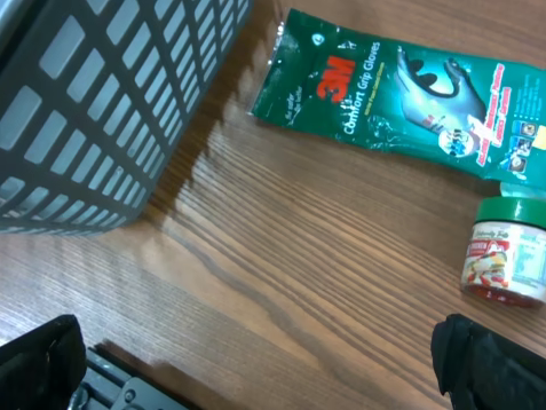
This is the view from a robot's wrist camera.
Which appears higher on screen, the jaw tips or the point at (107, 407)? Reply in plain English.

The jaw tips are higher in the camera image.

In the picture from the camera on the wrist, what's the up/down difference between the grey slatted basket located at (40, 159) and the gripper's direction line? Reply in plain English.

That's 12 mm up, gripper frame.

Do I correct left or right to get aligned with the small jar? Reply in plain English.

The answer is right.

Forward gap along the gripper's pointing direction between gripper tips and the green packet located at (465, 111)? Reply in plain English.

299 mm ahead.

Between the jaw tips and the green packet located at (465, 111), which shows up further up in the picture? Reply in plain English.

The green packet located at (465, 111) is further up in the picture.

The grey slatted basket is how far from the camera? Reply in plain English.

181 mm from the camera.

